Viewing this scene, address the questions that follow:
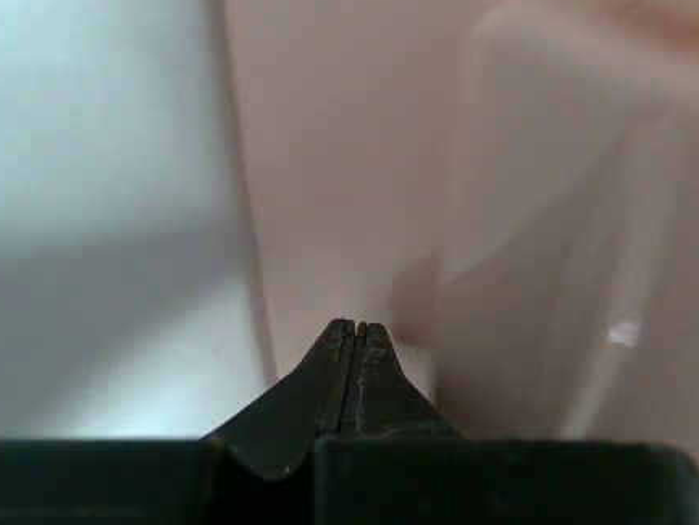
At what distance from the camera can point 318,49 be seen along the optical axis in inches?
4.96

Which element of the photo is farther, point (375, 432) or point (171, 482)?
point (375, 432)

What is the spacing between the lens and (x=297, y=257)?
157 mm

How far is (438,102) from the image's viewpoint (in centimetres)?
11.7

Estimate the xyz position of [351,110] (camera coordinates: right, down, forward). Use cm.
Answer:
(0.0, -3.1, 12.8)

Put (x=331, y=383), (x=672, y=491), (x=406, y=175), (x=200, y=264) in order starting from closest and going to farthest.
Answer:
(x=672, y=491) → (x=331, y=383) → (x=406, y=175) → (x=200, y=264)

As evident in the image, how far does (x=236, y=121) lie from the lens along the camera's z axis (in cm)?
14.8

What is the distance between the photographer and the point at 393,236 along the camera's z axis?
0.14m

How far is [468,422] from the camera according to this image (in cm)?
13.6

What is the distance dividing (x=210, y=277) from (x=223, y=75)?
0.05 metres

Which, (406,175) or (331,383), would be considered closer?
(331,383)

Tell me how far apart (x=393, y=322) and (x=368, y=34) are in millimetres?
64

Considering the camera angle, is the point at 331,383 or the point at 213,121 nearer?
the point at 331,383

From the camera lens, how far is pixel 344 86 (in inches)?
4.98

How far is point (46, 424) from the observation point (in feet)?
0.52

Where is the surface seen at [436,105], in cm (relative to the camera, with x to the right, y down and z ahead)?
(1.6, -2.9, 11.7)

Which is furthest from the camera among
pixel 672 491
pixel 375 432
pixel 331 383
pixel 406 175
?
pixel 406 175

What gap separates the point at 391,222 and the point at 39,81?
72 mm

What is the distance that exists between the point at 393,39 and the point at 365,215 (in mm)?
38

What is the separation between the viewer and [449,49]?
11.1 centimetres

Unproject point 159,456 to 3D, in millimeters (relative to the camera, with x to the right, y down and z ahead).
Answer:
(-10, 10, 35)

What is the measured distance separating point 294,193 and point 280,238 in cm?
1.5

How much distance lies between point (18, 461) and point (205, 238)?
0.427 feet
